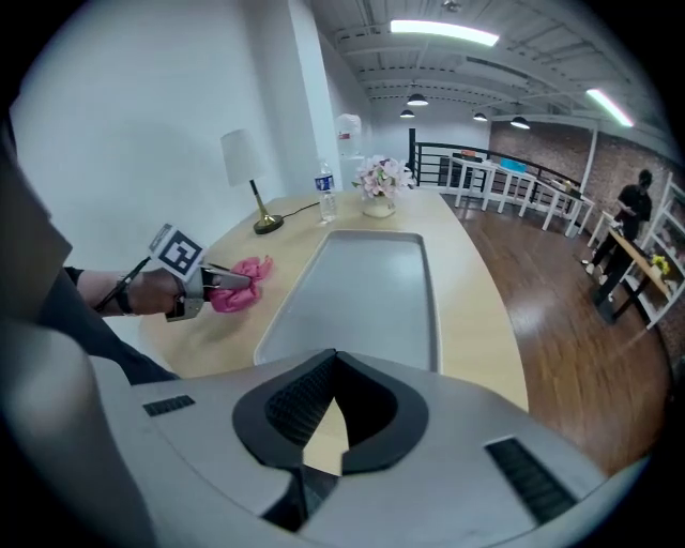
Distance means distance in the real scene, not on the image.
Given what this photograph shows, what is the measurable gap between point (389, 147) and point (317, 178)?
464.3 cm

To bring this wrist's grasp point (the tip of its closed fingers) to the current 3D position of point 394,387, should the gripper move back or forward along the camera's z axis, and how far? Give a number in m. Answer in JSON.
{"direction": "back", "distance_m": 0.046}

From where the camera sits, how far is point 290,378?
69 millimetres

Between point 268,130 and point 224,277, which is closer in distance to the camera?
point 224,277

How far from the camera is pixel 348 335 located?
0.241 meters

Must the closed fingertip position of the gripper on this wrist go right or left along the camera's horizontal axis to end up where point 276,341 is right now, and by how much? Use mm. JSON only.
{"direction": "left", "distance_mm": 97}

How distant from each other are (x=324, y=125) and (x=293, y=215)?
991mm

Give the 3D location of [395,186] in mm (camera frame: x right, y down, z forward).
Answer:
(170, -257, 440)

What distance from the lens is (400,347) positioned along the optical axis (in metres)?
0.212

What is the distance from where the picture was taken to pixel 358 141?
1451 millimetres

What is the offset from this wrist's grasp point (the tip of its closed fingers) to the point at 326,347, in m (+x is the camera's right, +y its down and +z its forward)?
(-0.011, 0.061, 0.124)

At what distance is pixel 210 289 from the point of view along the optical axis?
25.7cm

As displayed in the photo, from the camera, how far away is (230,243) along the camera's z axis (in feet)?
1.971

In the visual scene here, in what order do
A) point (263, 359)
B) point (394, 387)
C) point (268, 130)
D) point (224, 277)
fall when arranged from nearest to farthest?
point (394, 387)
point (263, 359)
point (224, 277)
point (268, 130)

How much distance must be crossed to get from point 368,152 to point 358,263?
174.25 inches

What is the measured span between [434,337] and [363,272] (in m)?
0.186

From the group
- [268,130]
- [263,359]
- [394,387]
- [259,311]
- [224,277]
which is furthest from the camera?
[268,130]

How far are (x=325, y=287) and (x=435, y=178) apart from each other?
4106 millimetres

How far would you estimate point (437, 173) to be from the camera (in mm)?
2904

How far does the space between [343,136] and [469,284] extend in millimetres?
1866

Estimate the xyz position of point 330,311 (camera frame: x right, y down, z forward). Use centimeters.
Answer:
(-1.6, 7.1, 27.9)

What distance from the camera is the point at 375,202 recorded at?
0.519 m

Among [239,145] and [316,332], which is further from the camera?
[239,145]

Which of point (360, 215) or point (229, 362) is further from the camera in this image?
point (360, 215)

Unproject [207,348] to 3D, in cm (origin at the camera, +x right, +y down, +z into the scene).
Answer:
(-26.9, 15.7, 25.6)

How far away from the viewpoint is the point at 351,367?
0.269 ft

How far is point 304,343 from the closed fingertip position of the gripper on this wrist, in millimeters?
154
